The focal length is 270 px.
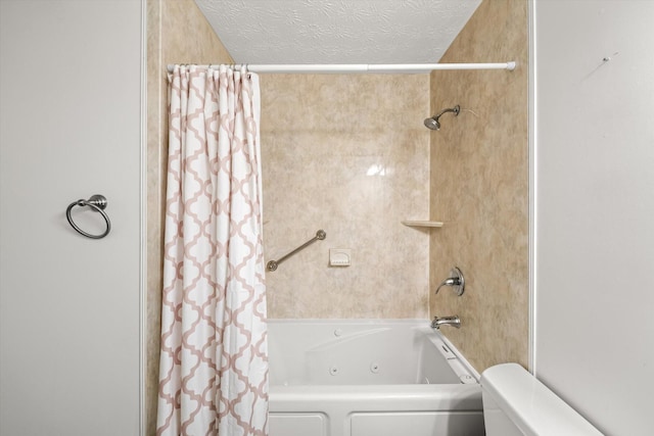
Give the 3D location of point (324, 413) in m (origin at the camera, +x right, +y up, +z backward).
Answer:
(-0.01, -0.75, -1.05)

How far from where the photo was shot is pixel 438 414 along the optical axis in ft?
3.48

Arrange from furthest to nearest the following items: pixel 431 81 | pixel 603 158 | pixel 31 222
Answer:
pixel 431 81, pixel 31 222, pixel 603 158

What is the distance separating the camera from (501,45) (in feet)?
3.57

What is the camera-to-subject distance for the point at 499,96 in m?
1.10

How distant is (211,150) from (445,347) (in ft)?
5.09

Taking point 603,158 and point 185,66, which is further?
point 185,66

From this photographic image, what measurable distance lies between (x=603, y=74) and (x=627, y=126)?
0.16m

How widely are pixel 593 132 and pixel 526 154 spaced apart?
0.23 metres

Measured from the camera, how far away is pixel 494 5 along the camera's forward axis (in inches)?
44.6

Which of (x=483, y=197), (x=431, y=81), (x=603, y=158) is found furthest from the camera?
(x=431, y=81)

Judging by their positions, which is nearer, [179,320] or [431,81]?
[179,320]

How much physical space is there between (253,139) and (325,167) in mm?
889

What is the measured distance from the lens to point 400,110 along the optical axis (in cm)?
188

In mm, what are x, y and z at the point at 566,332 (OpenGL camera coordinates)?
(682, -326, -782)

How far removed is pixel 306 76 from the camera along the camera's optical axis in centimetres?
188

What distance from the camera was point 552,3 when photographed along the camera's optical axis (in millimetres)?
830

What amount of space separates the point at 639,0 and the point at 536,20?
0.34m

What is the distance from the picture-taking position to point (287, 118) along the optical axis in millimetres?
1887

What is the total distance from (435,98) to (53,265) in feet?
6.82

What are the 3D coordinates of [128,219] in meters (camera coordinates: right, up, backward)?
(-0.68, 0.00, -0.94)

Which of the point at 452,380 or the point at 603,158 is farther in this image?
the point at 452,380

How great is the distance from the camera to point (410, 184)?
1.89 metres
